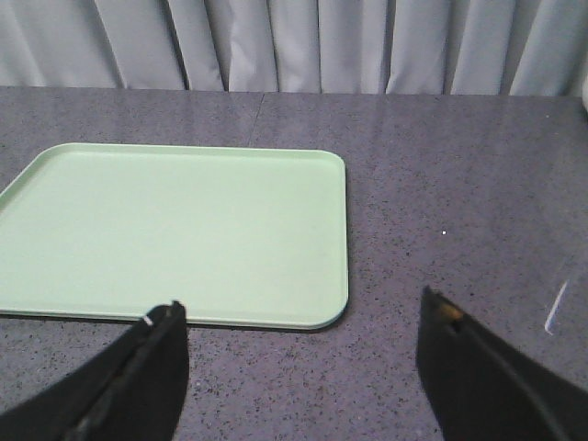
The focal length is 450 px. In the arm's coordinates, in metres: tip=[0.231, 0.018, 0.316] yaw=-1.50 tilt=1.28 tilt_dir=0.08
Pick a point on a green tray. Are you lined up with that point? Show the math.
Green tray: pixel (115, 230)
Where the gripper would land if lowered straight down: below the image
Gap right in the image: about -0.193 m
Gap up in the image: about 0.281 m
Image right, in the arm's axes = (cos(yaw), sin(yaw)) = (cos(-1.50), sin(-1.50)) = (0.071, -0.997)
Image up, in the arm's axes = (-sin(yaw), cos(yaw)) = (0.997, 0.071)
Move = gap right * image right + gap up * image up = -0.193 * (0.071, -0.997) + 0.281 * (0.997, 0.071) = (0.266, 0.212) m
Goal = tip + move = (0.231, 0.018) + (0.266, 0.212) = (0.497, 0.230) m
Length of the move = sqrt(0.266^2 + 0.212^2) = 0.340 m
Lined up (within 0.02 m)? 0.340 >= 0.02, so no
